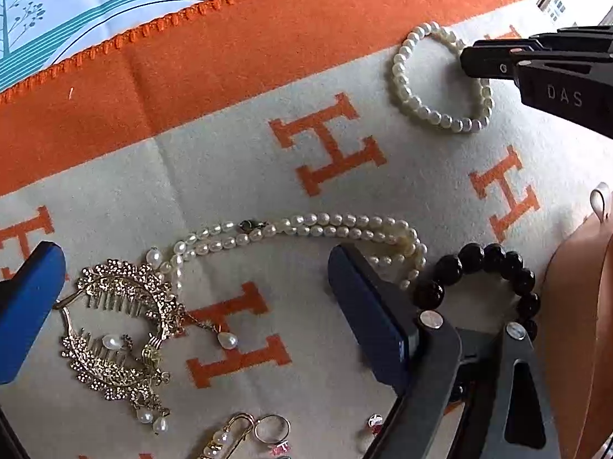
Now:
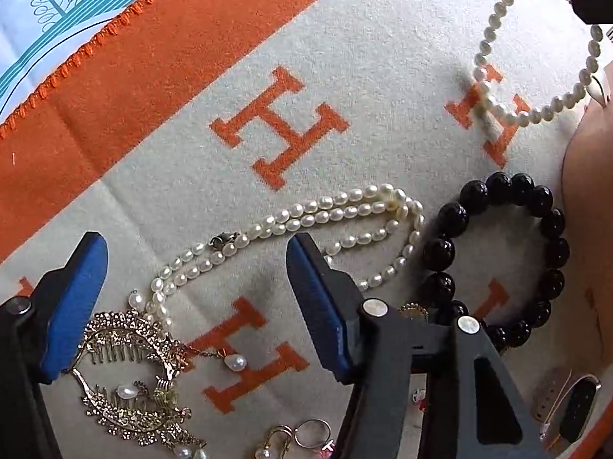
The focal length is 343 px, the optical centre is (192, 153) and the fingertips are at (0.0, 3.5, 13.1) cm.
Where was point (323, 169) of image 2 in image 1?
[353, 191]
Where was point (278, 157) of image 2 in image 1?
[320, 169]
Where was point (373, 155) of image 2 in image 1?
[397, 194]
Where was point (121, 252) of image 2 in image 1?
[153, 211]
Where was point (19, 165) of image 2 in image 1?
[74, 101]
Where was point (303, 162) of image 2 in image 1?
[339, 180]
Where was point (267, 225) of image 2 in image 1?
[295, 223]
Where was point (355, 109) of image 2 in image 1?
[395, 150]
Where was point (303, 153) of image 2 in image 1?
[341, 172]
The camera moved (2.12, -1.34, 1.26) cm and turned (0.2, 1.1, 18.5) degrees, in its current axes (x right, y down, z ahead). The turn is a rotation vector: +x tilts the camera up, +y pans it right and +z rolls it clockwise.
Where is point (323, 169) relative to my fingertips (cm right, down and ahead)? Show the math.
Match in image 1: (353, 191)
Lens distortion: too large to triangulate
Depth by eye ~ 14.1 cm
Right of the camera ~ 5.7 cm
Down from the camera ~ 0.7 cm
From the fingertips = (right, down, depth) - fingertips = (5.7, 0.7, 14.1) - (0.0, 3.5, 13.1) = (5.7, -2.8, 1.0) cm
If I closed now, would that point be between the fingertips? no
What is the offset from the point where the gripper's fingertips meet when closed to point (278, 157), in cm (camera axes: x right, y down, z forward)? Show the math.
Match in image 1: (320, 169)
Lens distortion: too large to triangulate
Depth by eye ~ 14.8 cm
Right of the camera = (x - centre x) * depth / focal length = (278 - 192) * 14.8 / 343 = 3.7 cm
Down from the camera = (y - centre y) * depth / focal length = (157 - 153) * 14.8 / 343 = 0.2 cm
From the fingertips = (right, down, depth) - fingertips = (3.7, 0.2, 14.8) - (0.0, 3.5, 13.1) = (3.7, -3.3, 1.7) cm
If I closed now, would that point be between the fingertips? no
